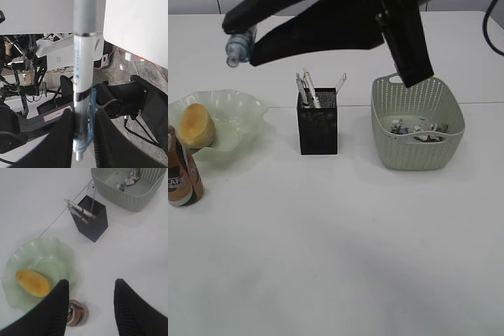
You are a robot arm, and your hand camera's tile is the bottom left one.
(1) What left-right shift would put the TCP in line with the coffee seen at <77, 316>?
Solution: Should be 1.0 in to the left.
(2) What is the projected distance from the fingertips to the coffee seen at <77, 316> along the approach direction?
Solution: That'd be 7.5 in.
